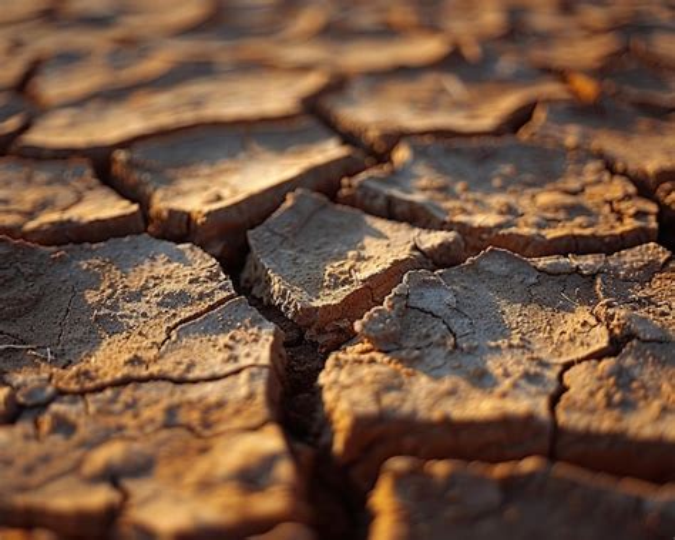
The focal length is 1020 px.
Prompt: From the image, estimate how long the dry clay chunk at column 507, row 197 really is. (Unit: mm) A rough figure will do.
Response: approximately 120mm

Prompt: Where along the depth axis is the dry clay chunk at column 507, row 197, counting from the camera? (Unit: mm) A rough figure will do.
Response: approximately 399mm

